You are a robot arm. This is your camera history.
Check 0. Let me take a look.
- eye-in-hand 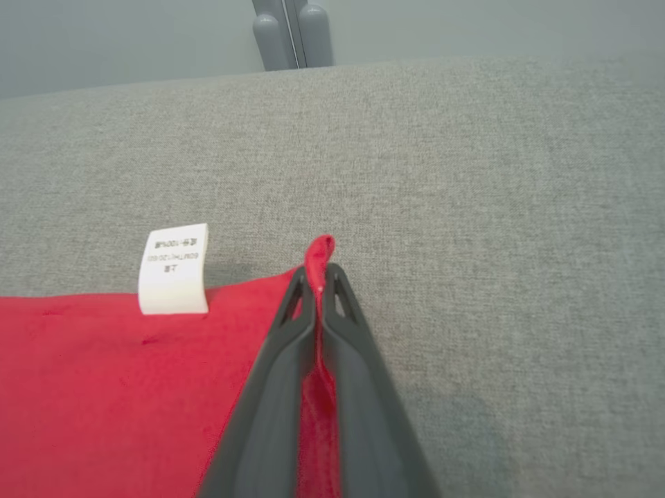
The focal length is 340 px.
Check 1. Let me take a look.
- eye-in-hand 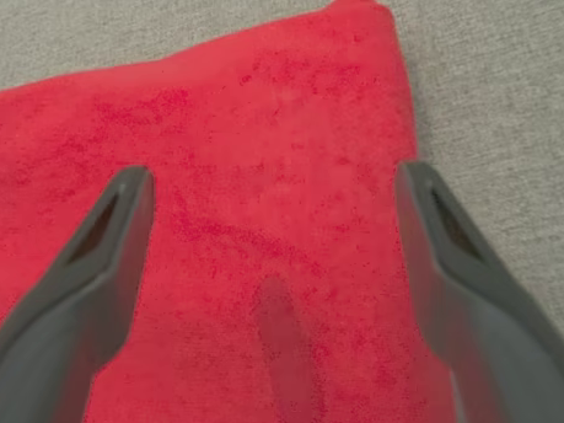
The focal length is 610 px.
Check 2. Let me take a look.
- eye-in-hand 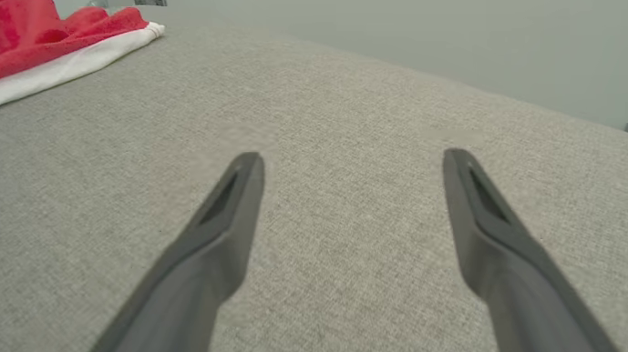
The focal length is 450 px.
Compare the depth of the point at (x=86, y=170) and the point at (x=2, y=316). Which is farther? the point at (x=86, y=170)
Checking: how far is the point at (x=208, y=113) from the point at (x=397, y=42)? roughly 486 millimeters
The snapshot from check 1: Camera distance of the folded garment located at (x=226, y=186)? roughly 175 millimeters
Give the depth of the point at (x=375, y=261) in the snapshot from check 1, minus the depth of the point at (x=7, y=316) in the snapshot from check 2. -32 millimeters
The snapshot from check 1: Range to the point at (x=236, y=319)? roughly 164 millimeters
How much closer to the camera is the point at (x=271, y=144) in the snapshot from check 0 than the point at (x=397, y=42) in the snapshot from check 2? 517 millimeters
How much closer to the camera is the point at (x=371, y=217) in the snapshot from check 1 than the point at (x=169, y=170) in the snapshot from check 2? 91 millimeters
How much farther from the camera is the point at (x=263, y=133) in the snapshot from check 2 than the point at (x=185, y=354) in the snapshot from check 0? 160 millimeters
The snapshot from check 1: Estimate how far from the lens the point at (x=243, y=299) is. roughly 165 millimeters
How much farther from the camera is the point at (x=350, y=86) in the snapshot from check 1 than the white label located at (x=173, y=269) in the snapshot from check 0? 59 millimeters
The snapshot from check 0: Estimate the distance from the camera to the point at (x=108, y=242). roughly 161 millimeters
